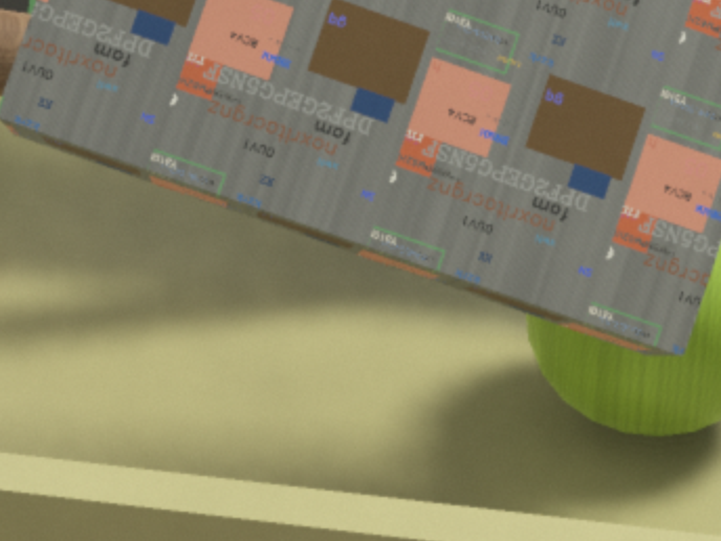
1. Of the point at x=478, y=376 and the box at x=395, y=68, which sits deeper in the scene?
the point at x=478, y=376
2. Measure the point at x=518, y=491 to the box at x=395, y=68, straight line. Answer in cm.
13.1 cm
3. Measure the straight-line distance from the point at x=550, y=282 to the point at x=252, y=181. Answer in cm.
7.6 cm
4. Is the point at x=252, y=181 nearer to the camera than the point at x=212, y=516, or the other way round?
the point at x=212, y=516
